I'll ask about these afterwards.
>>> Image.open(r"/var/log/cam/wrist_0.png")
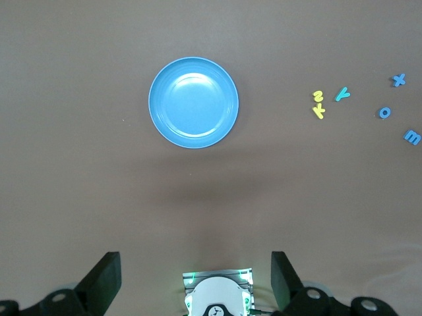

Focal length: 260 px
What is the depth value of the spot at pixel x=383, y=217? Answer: Roughly 668mm from the viewpoint.
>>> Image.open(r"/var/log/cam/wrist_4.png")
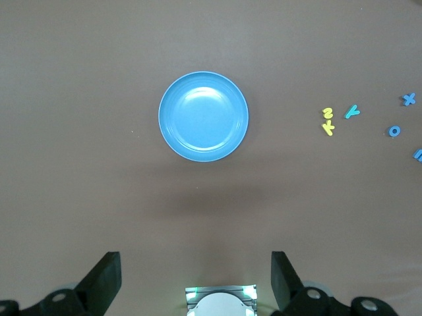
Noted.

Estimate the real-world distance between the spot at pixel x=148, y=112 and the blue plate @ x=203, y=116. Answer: I'd say 126mm.
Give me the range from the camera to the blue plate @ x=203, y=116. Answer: That's 579mm.
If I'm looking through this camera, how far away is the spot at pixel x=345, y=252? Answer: Somewhere near 668mm.
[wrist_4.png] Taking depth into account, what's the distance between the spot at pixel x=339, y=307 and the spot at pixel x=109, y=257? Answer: Straight line: 115mm.
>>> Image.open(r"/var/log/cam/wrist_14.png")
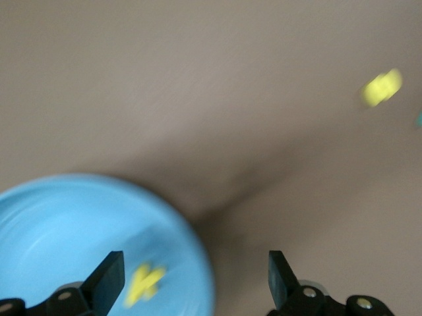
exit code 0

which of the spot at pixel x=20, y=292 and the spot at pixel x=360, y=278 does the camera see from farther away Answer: I think the spot at pixel x=360, y=278.
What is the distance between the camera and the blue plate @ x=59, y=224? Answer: Looks like 200mm.
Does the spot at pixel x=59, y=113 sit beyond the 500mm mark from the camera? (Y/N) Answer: N
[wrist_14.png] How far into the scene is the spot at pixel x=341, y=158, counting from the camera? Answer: Estimated at 222mm.
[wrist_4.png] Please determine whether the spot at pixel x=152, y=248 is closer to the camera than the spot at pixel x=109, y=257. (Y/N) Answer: N
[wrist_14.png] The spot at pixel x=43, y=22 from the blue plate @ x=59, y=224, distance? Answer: approx 154mm
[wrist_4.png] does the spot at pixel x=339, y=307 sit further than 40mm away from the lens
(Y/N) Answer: Y
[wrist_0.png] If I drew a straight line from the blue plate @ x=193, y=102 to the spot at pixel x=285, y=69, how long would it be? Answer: Around 217mm, point to point.
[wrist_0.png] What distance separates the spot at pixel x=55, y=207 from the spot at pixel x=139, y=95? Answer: It's about 366mm.
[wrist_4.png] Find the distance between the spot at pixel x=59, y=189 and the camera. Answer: Roughly 629mm from the viewpoint.
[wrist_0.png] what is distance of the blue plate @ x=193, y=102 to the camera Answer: It's about 578mm away.
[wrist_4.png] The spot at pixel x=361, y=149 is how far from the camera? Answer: About 602mm.
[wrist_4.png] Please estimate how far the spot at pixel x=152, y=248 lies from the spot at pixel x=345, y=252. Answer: roughly 506mm
